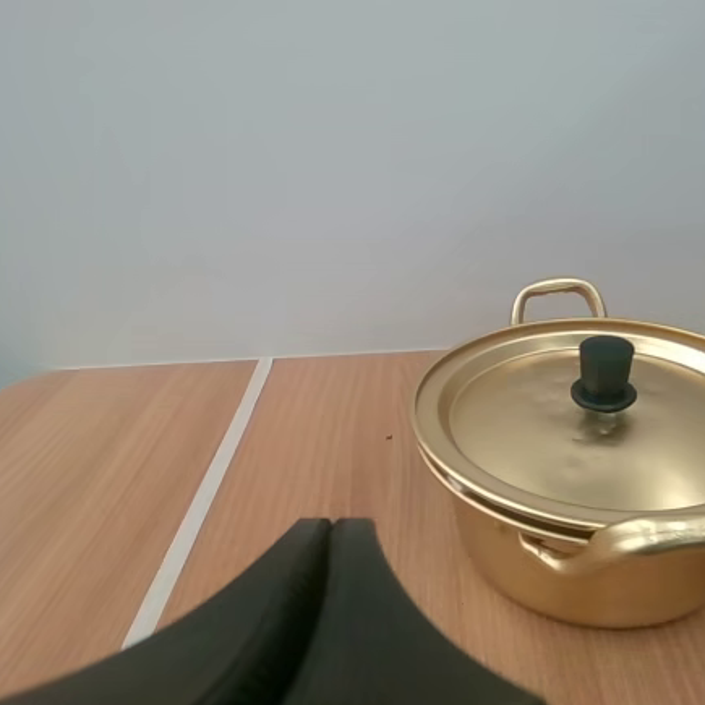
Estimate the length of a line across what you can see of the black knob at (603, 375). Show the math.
Actual size ≈ 3.3 cm
Edge pixels: (603, 336), (603, 412)
Apparent size = 412 - 336 = 76 px
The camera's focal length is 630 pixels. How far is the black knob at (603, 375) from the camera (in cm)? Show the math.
Depth = focal length · actual size / apparent size = 630 · 3.3 / 76 = 27.4 cm
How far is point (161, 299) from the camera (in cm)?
48.8
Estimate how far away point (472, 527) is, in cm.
26.8
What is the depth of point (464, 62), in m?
0.393
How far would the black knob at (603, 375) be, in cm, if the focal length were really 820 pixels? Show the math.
Depth = focal length · actual size / apparent size = 820 · 3.3 / 76 = 35.6 cm
